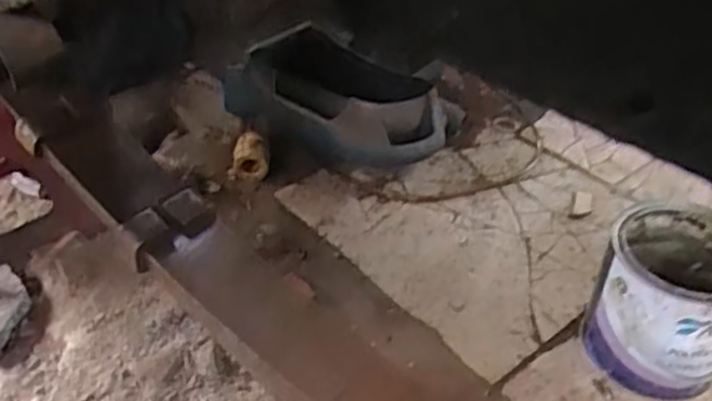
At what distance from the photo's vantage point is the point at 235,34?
980 mm

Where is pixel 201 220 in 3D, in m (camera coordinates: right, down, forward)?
(-0.120, 0.016, 0.576)

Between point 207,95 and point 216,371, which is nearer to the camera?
point 216,371

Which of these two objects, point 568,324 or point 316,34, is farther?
point 316,34

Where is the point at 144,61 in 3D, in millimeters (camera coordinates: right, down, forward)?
(-313, -205, 1099)

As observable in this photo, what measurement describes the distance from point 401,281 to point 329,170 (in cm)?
20.5

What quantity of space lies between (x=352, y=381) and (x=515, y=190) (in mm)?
541

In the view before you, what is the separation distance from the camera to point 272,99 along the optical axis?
0.992 meters

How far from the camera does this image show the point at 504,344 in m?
0.798

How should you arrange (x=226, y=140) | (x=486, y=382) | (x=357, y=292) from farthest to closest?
(x=226, y=140), (x=357, y=292), (x=486, y=382)

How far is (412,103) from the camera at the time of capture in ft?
3.229

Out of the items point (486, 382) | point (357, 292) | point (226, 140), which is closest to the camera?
point (486, 382)

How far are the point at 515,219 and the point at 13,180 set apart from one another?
0.633 metres

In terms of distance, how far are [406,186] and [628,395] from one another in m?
0.378

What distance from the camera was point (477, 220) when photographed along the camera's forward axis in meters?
0.930

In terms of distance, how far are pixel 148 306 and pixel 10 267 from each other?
170 millimetres

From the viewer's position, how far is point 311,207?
3.070 ft

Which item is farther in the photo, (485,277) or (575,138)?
(575,138)

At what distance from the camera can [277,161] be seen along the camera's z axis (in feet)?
3.337

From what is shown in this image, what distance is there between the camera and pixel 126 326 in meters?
0.794

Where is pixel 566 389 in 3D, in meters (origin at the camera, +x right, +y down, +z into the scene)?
(0.219, 0.196, 0.761)

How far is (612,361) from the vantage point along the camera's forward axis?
75.9cm

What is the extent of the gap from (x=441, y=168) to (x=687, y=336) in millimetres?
414
